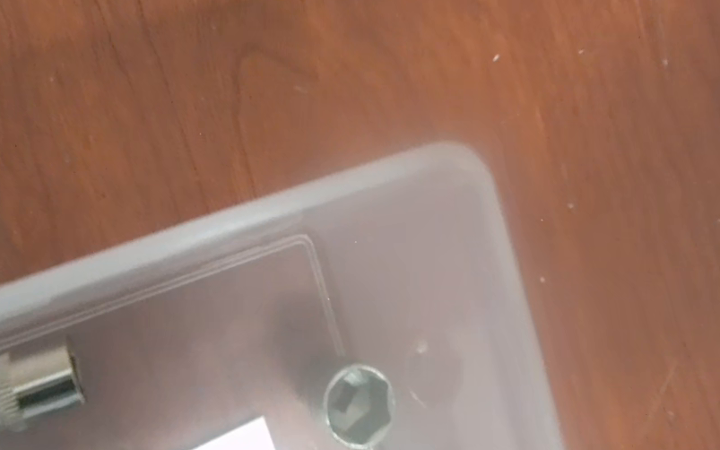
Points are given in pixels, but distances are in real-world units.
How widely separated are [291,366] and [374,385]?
23 millimetres

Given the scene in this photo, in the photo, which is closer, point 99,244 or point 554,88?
point 99,244

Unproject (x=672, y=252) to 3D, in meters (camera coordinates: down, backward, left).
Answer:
(0.008, -0.211, -0.103)

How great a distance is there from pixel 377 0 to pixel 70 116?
0.292 ft

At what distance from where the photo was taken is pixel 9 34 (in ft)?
0.45

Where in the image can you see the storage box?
(66, 281)

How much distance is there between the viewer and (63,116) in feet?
0.46

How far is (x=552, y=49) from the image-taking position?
19.5 centimetres

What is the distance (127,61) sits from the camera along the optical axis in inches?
5.80

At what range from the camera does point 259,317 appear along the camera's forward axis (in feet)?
0.52

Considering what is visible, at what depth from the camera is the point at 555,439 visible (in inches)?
7.54

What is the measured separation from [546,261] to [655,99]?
67 millimetres

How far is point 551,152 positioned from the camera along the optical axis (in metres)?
0.19

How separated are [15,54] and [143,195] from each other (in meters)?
0.04

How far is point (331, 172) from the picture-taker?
16.6 cm

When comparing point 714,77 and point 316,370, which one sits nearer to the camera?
point 316,370

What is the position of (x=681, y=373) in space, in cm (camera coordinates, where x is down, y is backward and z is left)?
(4.6, -21.1, -10.6)
